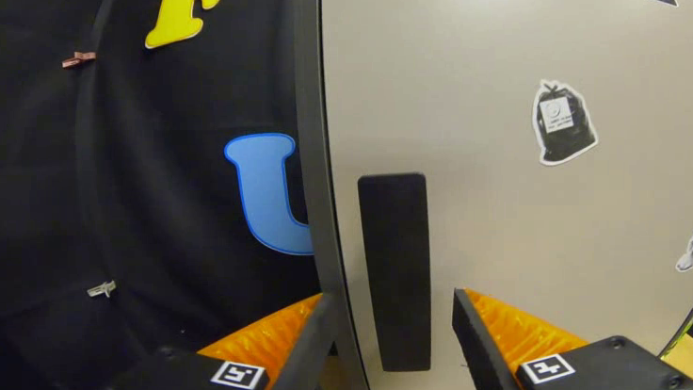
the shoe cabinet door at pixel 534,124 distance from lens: 5.5 in
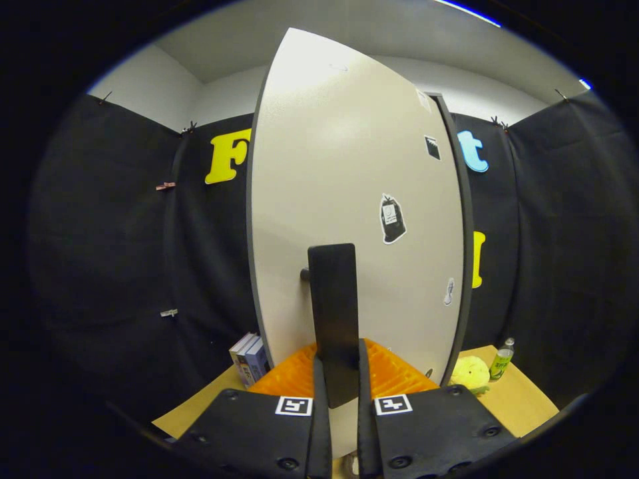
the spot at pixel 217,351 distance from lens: 33.1 in
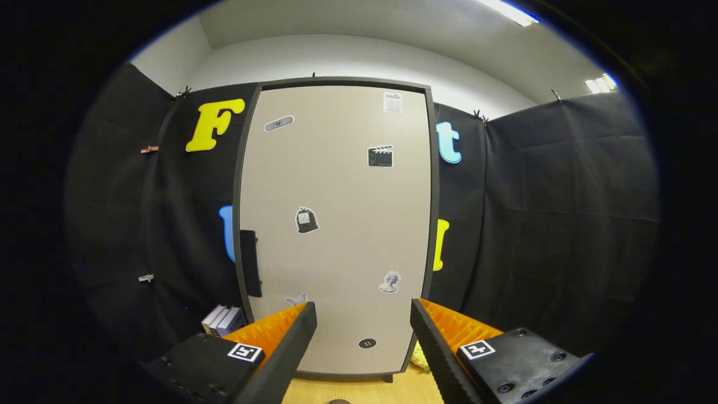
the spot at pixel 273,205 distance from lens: 13.2 in
